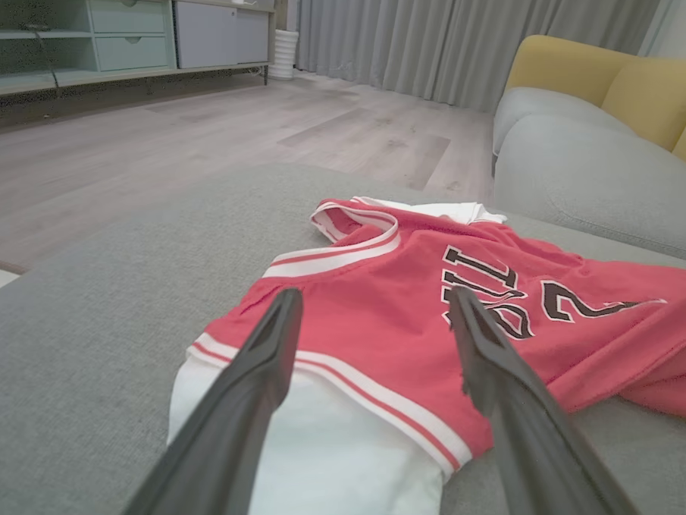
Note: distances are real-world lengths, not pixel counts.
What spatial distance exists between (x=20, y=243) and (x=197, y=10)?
1702mm

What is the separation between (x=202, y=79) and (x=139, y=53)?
0.967m

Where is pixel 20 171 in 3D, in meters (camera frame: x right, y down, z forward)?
(-0.998, -0.265, 1.198)

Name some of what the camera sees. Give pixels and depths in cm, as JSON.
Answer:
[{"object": "low sideboard", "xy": [78, 39], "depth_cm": 160.7}]

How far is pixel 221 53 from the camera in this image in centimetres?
232.0

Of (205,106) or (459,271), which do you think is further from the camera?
(205,106)

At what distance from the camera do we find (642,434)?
0.622 ft

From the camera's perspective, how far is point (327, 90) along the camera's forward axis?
10.173 feet

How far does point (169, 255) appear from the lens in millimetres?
303

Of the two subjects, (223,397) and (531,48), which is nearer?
(223,397)

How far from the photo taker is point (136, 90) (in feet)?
7.298

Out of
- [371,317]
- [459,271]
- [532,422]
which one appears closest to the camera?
[532,422]

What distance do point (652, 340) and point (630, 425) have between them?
0.168 ft

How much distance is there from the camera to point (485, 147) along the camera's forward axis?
2.271 meters

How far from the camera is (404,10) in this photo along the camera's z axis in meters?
3.290

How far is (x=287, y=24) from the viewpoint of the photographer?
3323 millimetres

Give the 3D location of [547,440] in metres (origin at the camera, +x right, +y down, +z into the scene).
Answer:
(0.036, 0.032, 0.060)

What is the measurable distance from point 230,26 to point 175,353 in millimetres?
2623
